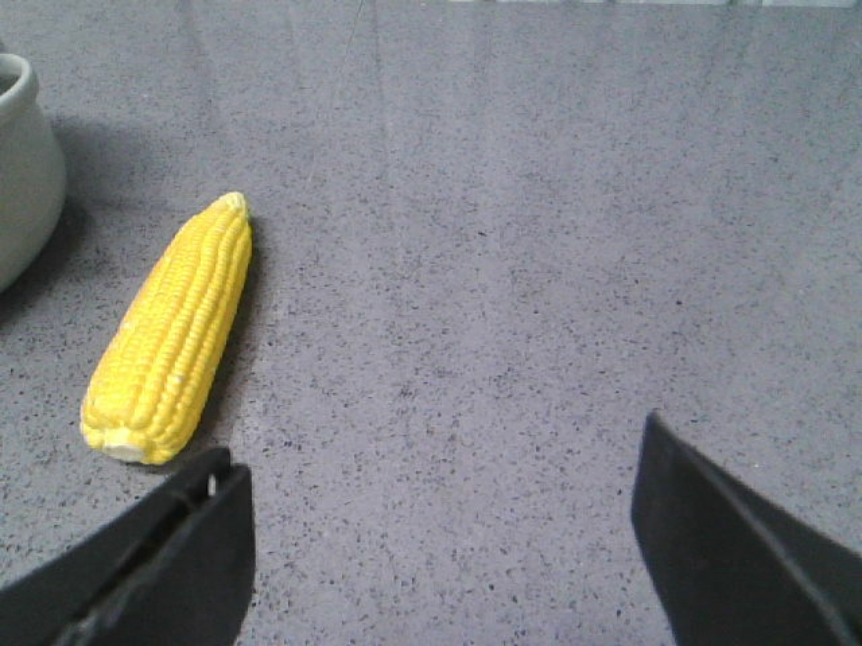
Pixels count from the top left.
With respect to the gripper tips, the lateral displacement of the corn @ <173, 338> is 12 cm to the left.
The along-axis distance from the fingertips to the corn @ <173, 338> works out to 19 cm.
